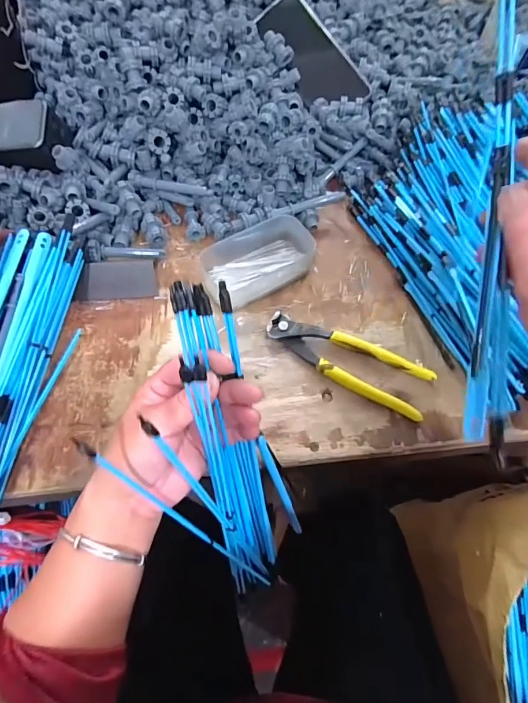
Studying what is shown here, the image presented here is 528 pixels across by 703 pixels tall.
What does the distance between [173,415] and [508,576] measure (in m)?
0.345

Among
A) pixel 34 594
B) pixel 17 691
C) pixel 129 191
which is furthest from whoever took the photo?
pixel 129 191

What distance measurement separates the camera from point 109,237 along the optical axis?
451 millimetres

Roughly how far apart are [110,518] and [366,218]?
404 mm

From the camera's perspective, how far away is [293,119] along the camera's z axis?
18.98 inches

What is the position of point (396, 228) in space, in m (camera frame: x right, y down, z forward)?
(0.145, -0.135, 0.457)

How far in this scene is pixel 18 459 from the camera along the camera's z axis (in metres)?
0.349

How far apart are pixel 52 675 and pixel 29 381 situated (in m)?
0.214

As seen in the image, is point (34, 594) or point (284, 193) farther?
point (284, 193)

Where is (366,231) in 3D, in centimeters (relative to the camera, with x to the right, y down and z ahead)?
(12.0, -14.0, 48.7)

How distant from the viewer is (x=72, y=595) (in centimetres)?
25.7

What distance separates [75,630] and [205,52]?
0.571 m

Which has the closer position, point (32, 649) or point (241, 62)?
point (32, 649)

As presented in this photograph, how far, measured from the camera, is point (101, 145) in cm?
47.7

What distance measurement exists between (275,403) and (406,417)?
0.397ft

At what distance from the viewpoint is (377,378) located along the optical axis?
405mm

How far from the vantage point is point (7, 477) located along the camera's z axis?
0.339m

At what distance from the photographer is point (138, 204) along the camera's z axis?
45.4cm

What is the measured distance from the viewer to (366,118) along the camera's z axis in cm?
51.2

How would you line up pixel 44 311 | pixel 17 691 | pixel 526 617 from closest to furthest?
pixel 17 691
pixel 44 311
pixel 526 617

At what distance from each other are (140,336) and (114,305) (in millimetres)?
51

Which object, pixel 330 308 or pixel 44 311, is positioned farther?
pixel 330 308

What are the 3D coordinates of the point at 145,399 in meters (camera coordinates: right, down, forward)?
(-0.082, 0.033, 0.288)
